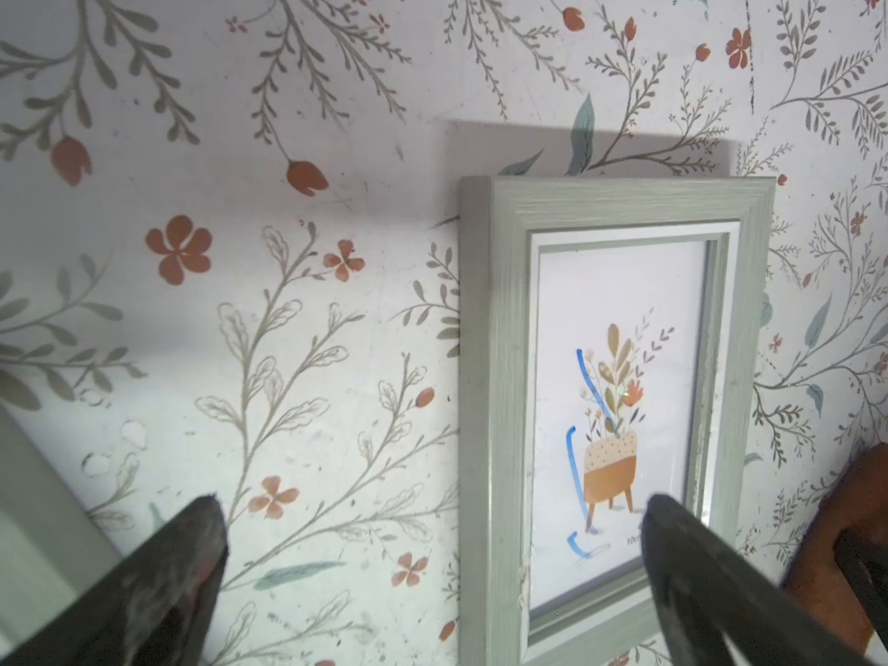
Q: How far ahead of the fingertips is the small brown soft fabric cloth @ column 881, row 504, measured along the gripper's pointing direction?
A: About 119 mm, forward only.
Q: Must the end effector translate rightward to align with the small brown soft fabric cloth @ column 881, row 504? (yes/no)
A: Yes
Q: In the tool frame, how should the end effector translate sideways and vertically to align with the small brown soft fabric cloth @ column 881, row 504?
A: You'd move 272 mm to the right and 156 mm down.
